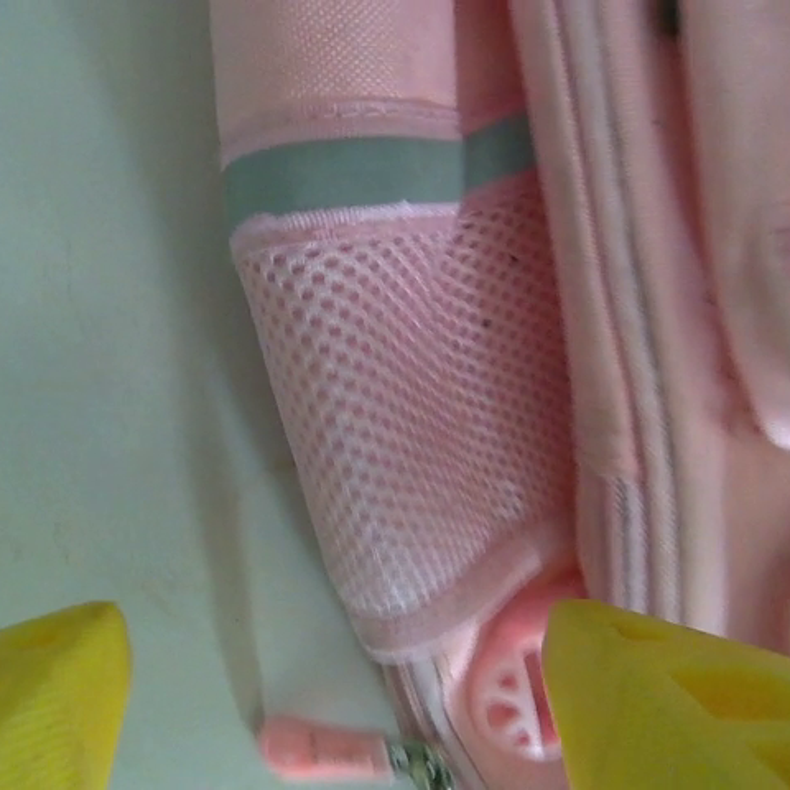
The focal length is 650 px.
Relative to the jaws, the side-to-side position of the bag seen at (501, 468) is 3cm right.
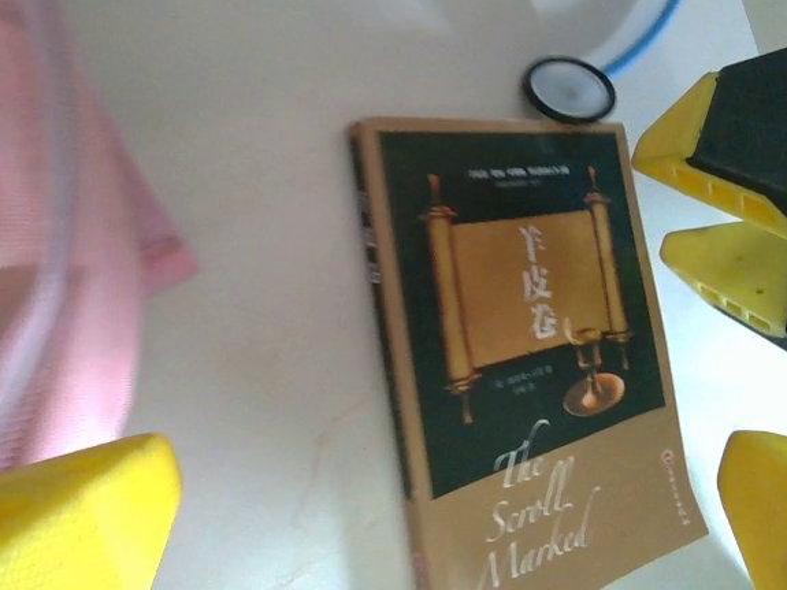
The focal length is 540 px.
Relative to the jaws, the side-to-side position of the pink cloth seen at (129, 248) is 10cm left.
